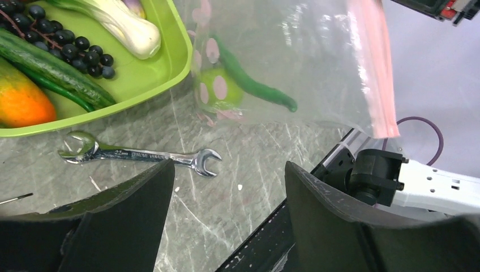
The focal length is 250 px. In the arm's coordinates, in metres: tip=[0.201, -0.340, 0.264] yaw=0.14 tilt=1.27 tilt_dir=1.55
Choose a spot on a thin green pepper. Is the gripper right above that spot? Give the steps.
Thin green pepper: at (42, 82)
Going straight down, the gripper lands at: (157, 199)
Offset right in the picture ≈ -0.163 m
Offset up in the picture ≈ 0.131 m
Picture right, in the arm's axes = (cos(yaw), sin(yaw)) = (cos(0.14), sin(0.14)) = (0.990, 0.140)
Picture up, in the arm's axes = (-sin(yaw), cos(yaw)) = (-0.140, 0.990)
Move = offset right × picture right + offset up × picture up = -0.163 × (0.990, 0.140) + 0.131 × (-0.140, 0.990) = (-0.180, 0.107) m
Target = tip + move = (0.201, -0.340) + (-0.180, 0.107) = (0.021, -0.233) m
Distance to move = √((-0.180)² + 0.107²) = 0.209 m
Lined up (within 0.02 m)? 0.209 ≥ 0.02, so no
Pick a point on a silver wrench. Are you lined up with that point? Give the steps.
Silver wrench: at (95, 150)
Going straight down, the gripper lands at: (157, 199)
Offset right in the picture ≈ -0.091 m
Offset up in the picture ≈ 0.059 m
Picture right, in the arm's axes = (cos(yaw), sin(yaw)) = (cos(0.14), sin(0.14)) = (0.990, 0.140)
Picture up, in the arm's axes = (-sin(yaw), cos(yaw)) = (-0.140, 0.990)
Move = offset right × picture right + offset up × picture up = -0.091 × (0.990, 0.140) + 0.059 × (-0.140, 0.990) = (-0.098, 0.046) m
Target = tip + move = (0.201, -0.340) + (-0.098, 0.046) = (0.103, -0.294) m
Distance to move = √((-0.098)² + 0.046²) = 0.108 m
Lined up (within 0.02 m)? 0.108 ≥ 0.02, so no
